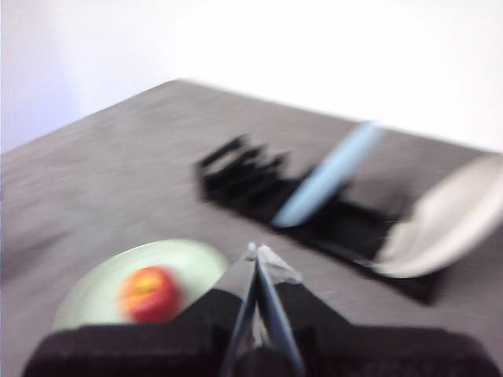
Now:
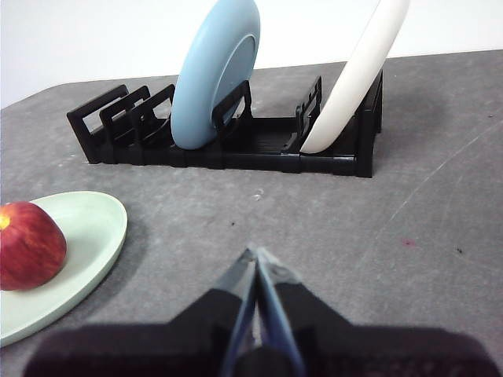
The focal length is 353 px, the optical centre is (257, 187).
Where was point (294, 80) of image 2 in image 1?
[390, 154]
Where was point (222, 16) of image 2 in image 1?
[348, 155]
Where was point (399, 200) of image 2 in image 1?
hidden
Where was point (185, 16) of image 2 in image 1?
[306, 60]
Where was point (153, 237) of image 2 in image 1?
hidden
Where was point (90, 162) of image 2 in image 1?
[202, 197]
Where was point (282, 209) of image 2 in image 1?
[351, 316]
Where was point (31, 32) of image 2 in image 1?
[166, 32]
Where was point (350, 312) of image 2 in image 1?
out of view
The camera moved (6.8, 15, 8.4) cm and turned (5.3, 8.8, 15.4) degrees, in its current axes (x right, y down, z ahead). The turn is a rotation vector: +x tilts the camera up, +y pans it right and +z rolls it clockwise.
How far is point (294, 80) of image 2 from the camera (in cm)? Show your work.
In image 1: (390, 154)
Lens distortion: small
With the camera's turn undone = (390, 154) rotated by (-5.3, -8.8, -15.4) degrees = (322, 162)
Shift in y = 162 - 80 = 82 px
Pixels from centre = 162 - 187 = -25 px
Depth = (focal length * move down - pixels from centre * move ahead) / shift = (353 * 15 - (-25) * 8.4) / 82 = (5295 - (-210)) / 82 = 5505 / 82 = 67.1 cm
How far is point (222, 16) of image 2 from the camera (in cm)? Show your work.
In image 1: (348, 155)
Lens distortion: small
With the camera's turn undone = (348, 155) rotated by (-5.3, -8.8, -15.4) degrees = (285, 173)
Shift in y = 173 - 16 = 157 px
Pixels from centre = 173 - 187 = -14 px
Depth = (focal length * move down - pixels from centre * move ahead) / shift = (353 * 15 - (-14) * 8.4) / 157 = (5295 - (-117.6)) / 157 = 5412.6 / 157 = 34.5 cm
